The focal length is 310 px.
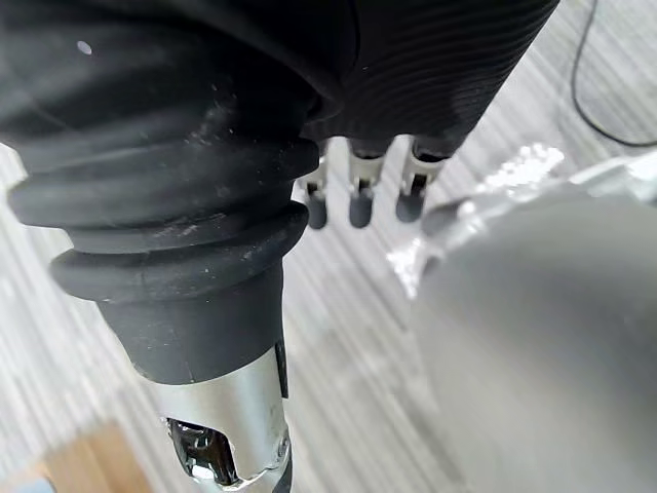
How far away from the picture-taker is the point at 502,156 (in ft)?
1.940

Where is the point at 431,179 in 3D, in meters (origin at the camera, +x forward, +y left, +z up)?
(0.129, -0.046, 0.034)

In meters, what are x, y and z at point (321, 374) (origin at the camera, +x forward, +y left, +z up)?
(0.687, -0.002, -0.247)

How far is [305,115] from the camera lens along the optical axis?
2.70 inches

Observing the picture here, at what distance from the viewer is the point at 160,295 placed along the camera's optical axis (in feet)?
0.181

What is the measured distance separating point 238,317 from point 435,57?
6.9 cm

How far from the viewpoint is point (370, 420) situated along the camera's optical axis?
2.184ft

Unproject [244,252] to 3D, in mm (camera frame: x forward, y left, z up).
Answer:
(60, 15, 2)

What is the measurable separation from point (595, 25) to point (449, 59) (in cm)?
74.3

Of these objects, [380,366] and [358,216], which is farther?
[380,366]

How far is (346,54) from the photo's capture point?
0.064 metres

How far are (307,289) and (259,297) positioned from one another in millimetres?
602

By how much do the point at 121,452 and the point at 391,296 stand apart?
0.872m

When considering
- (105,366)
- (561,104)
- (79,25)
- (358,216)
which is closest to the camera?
(79,25)

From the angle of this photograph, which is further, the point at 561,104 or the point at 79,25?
the point at 561,104

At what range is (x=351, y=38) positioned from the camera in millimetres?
61

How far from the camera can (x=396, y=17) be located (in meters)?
0.057

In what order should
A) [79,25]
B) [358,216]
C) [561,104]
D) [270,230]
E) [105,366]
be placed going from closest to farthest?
1. [79,25]
2. [270,230]
3. [358,216]
4. [561,104]
5. [105,366]

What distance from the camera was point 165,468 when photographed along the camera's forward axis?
2.906 ft

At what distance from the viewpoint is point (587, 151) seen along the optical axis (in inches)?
21.84

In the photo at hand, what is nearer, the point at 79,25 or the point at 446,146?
the point at 79,25

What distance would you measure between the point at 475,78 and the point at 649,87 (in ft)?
2.396

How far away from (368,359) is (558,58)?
2.207 feet
